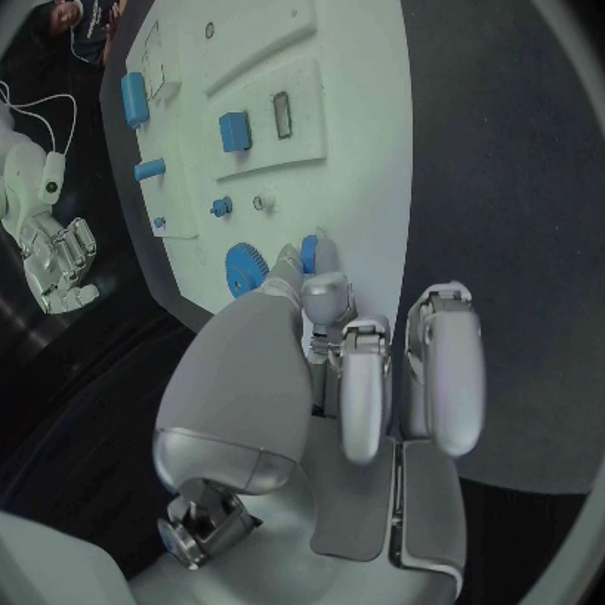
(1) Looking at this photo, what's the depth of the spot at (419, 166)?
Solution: Around 9.4 cm.
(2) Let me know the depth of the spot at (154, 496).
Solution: Around 30.7 cm.
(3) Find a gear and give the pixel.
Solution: (243, 266)
